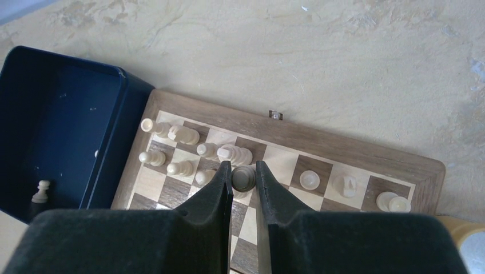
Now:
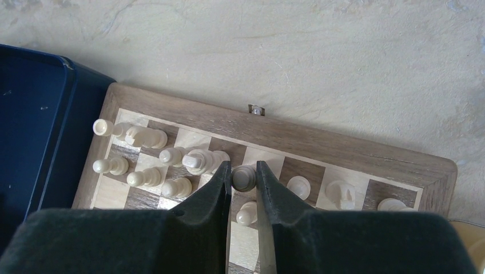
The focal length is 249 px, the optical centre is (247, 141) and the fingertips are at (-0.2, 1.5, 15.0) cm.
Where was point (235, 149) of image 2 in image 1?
[257, 147]
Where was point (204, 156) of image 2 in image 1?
[234, 149]
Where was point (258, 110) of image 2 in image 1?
[277, 115]
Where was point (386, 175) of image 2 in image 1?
[385, 172]
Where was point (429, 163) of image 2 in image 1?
[421, 163]
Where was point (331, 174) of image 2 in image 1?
[337, 170]
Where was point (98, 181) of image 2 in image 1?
[138, 171]
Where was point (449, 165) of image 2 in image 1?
[438, 165]
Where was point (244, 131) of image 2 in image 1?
[265, 132]
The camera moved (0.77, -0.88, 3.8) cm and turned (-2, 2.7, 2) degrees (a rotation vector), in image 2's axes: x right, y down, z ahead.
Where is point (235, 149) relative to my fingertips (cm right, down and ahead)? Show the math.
Same point in image 1: (257, 147)
Lens distortion: small
Without the rotation = (257, 147) rotated by (2, -2.7, -2) degrees = (245, 138)
Shift in y = 138 - 149 = -11 px
Pixels from centre = 138 - 141 = -3 px
Depth = (focal length · move down - pixels from centre · move ahead) / shift = (249 · (-0.88) - (-3) · 3.8) / (-11) = (-219.12 - (-11.4)) / (-11) = -207.72 / (-11) = 18.9 cm
Right of the camera = (x - centre x) · depth / focal length = (235 - 247) · 18.9 / 249 = -0.9 cm
Down from the camera = (y - centre y) · depth / focal length = (149 - 141) · 18.9 / 249 = 0.6 cm
From the fingertips = (right, down, depth) - fingertips = (-0.9, 0.6, 18.9) - (-0.2, 1.5, 15.0) = (-0.7, -0.9, 3.9) cm
Between the fingers? no
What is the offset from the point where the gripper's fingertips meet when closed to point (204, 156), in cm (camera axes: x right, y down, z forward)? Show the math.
Same point in image 1: (234, 149)
Lens distortion: small
Without the rotation = (234, 149) rotated by (2, -2.7, -2) degrees = (222, 141)
Shift in x = 222 - 204 = 18 px
Pixels from centre = 222 - 247 = -25 px
Depth = (focal length · move right - pixels from centre · move ahead) / shift = (249 · 0.77 - (-25) · 3.8) / 18 = (191.73 - (-95)) / 18 = 286.73 / 18 = 15.9 cm
Right of the camera = (x - centre x) · depth / focal length = (204 - 247) · 15.9 / 249 = -2.7 cm
Down from the camera = (y - centre y) · depth / focal length = (156 - 141) · 15.9 / 249 = 1.0 cm
From the fingertips = (right, down, depth) - fingertips = (-2.7, 1.0, 15.9) - (-0.2, 1.5, 15.0) = (-2.5, -0.5, 0.9) cm
Between the fingers? maybe
